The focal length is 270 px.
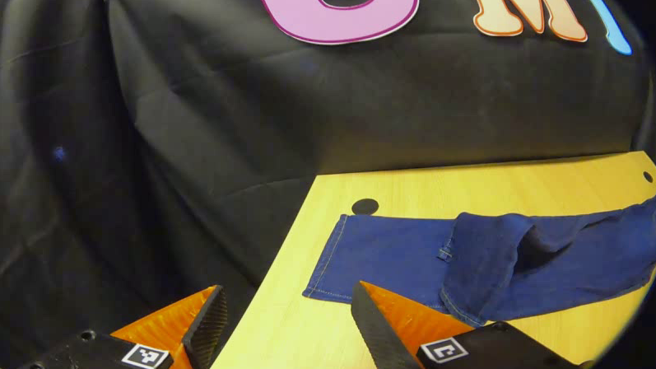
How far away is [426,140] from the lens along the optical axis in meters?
0.464

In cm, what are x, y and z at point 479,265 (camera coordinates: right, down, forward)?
(18.2, 10.6, 26.0)

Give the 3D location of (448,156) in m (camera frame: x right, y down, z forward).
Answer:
(0.239, -0.059, 0.479)

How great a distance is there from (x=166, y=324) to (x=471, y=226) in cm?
35.3

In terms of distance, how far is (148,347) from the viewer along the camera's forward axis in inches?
2.11

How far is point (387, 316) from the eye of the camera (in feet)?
0.316

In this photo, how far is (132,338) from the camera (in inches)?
2.36

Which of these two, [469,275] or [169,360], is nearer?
[169,360]

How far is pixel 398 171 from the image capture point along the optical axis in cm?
52.9

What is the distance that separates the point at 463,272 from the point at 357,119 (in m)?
0.331

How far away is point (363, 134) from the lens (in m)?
0.481

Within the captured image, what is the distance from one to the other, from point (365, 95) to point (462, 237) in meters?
0.293

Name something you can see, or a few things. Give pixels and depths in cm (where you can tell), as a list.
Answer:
- cuff (336, 262)
- jeans (501, 265): 23.9 cm

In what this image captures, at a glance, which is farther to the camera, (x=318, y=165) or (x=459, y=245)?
(x=318, y=165)

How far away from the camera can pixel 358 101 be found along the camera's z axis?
432mm

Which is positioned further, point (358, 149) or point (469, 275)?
point (358, 149)

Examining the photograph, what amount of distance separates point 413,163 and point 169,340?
50.8cm

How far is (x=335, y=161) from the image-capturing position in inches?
21.05
